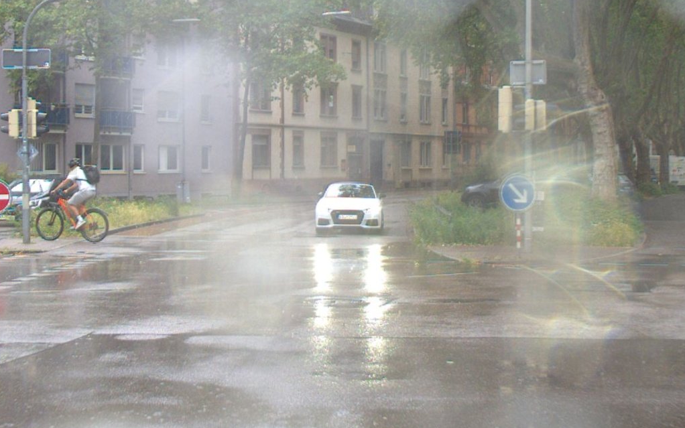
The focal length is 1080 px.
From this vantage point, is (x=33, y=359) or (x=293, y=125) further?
(x=293, y=125)

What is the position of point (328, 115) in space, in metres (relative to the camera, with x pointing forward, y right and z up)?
(73.78, -1.00, 6.40)

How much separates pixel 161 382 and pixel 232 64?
57.7 m

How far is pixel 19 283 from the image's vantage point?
21539 millimetres

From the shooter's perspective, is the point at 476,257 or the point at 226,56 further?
the point at 226,56

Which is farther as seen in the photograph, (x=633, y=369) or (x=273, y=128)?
(x=273, y=128)

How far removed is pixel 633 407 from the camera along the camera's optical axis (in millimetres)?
19003

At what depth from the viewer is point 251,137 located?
65820 mm

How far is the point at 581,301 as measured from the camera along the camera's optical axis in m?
19.3

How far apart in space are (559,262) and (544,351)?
1.53 metres

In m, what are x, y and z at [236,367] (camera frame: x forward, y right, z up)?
(8.17, -0.79, -1.10)

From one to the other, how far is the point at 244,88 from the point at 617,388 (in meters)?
48.4

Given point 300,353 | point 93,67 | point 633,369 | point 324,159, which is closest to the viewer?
point 300,353

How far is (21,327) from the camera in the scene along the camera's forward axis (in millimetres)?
21568

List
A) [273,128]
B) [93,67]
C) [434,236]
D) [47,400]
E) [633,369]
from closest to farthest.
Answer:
[633,369]
[47,400]
[434,236]
[93,67]
[273,128]

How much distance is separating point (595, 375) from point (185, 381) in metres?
12.8

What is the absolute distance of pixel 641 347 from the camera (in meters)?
19.0

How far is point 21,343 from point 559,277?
1050 cm

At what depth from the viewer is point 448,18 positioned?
160 feet

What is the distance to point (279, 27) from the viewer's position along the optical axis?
57130 mm

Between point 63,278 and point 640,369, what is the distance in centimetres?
1122

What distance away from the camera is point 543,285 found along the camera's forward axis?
763 inches

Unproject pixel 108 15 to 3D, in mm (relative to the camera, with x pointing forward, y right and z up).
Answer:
(43731, -9556, 7730)
